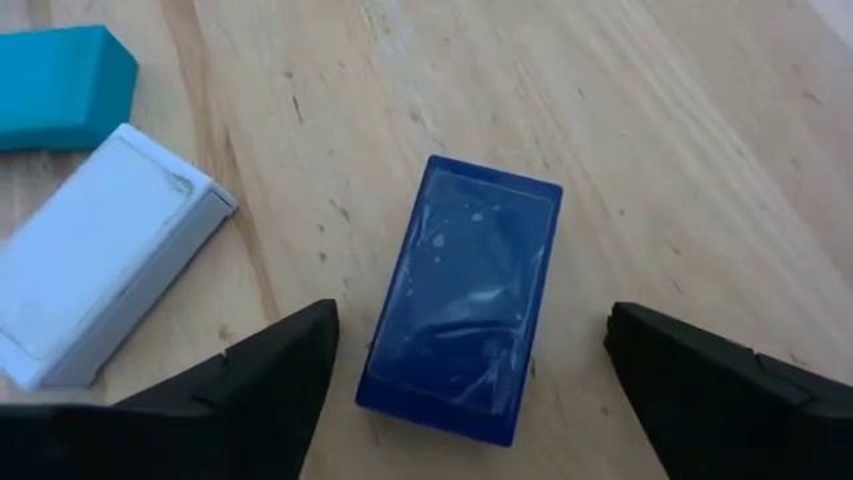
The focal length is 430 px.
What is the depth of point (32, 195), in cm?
12.5
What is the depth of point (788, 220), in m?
0.117
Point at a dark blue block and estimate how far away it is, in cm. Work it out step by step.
Position in the image: (465, 314)
Edge pixels: (432, 427), (496, 170)
Span in the image = sqrt((496 - 432)**2 + (427 - 170)**2) = 265 px
Real span ~ 5.9 cm
Distance = focal length * real span / span in the image = 430 * 5.9 / 265 = 9.6 cm
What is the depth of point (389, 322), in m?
0.094
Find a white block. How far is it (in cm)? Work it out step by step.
Position in the image: (99, 267)
Edge pixels: (34, 214), (149, 310)
Span in the image = sqrt((149 - 34)**2 + (310 - 214)**2) = 150 px
Real span ~ 3.7 cm
Distance = focal length * real span / span in the image = 430 * 3.7 / 150 = 10.6 cm
